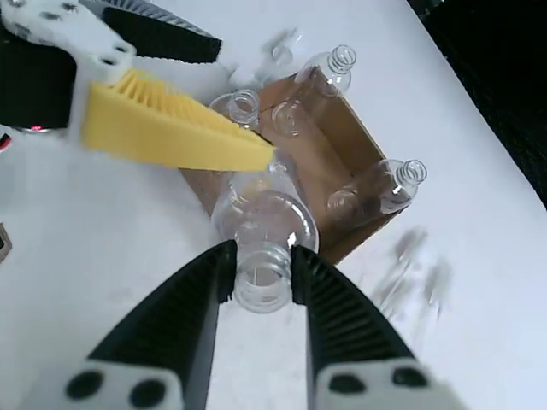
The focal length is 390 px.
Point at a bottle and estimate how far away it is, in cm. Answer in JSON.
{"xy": [385, 190], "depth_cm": 30.1}
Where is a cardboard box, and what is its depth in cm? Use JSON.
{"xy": [337, 149], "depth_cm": 40.0}
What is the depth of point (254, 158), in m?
0.172
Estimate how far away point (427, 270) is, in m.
0.403
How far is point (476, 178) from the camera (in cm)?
47.3
